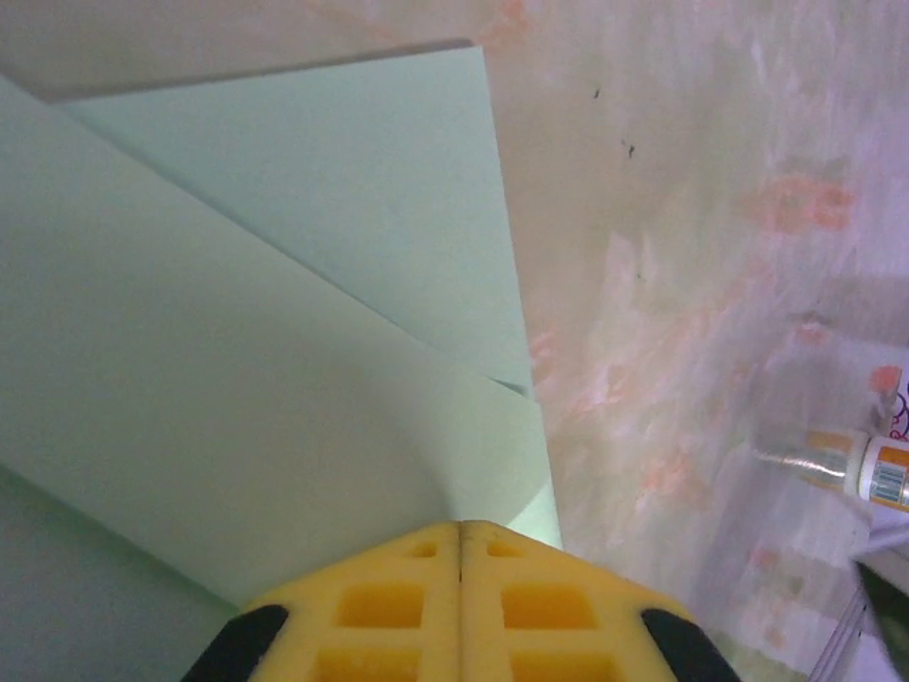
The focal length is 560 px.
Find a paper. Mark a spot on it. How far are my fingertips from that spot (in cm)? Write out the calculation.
Where the fingertips would meet: pixel (460, 515), depth ~ 9.5 cm
Paper: pixel (200, 394), depth ~ 6.2 cm
Forward = object depth - fingertip depth = 6.2 - 9.5 = -3.3 cm
Right of the fingertips ~ -2.9 cm
Down from the fingertips ~ -2.4 cm
Straight-line distance = sqrt(forward**2 + right**2 + down**2) = sqrt((-3.3)**2 + (-2.9)**2 + (-2.4)**2) = 5.0 cm
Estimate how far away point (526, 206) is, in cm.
9.6
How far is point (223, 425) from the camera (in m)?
0.07
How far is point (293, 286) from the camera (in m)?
0.07
